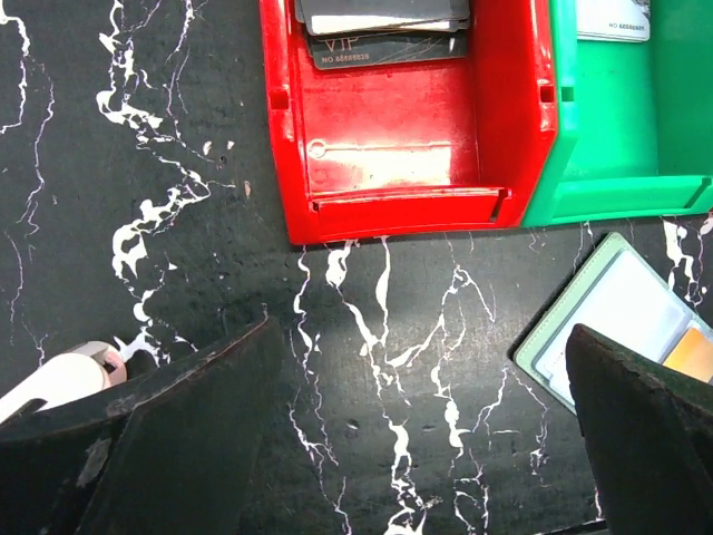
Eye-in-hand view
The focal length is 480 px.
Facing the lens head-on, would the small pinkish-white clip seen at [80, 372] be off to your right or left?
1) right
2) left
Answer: 1
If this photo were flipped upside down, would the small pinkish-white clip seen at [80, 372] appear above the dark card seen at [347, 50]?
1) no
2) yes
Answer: 2
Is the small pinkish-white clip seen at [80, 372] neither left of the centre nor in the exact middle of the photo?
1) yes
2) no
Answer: 2
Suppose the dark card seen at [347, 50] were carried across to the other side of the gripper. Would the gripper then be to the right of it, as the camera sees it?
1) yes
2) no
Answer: 2
